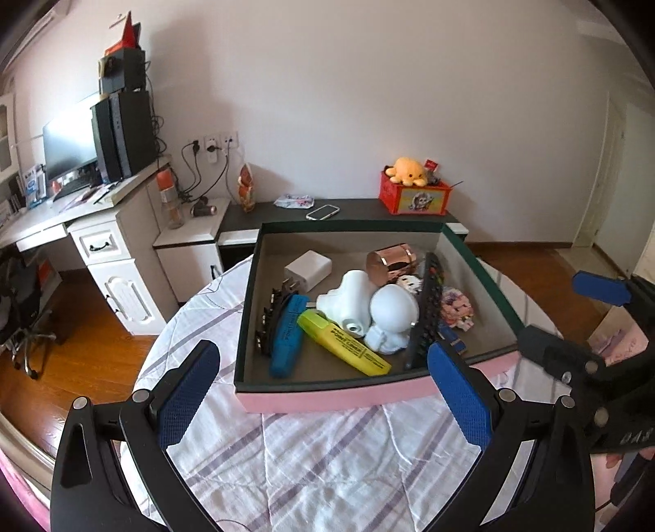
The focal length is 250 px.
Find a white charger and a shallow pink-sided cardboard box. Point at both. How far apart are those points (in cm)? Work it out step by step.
White charger: at (308, 270), depth ~ 30.5 cm
Shallow pink-sided cardboard box: at (335, 399), depth ~ 17.9 cm
Offset in the image plane ~ 10.4 cm
Depth offset = 30.5 - 17.9 = 12.6 cm
Distance = sqrt(offset in the image plane**2 + depth offset**2) = sqrt(10.4**2 + 12.6**2) = 16.3 cm
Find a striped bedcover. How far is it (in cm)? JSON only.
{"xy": [328, 462], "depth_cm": 15.7}
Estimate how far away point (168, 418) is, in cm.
6.2
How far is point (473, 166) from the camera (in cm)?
126.4
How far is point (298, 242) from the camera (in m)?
0.349
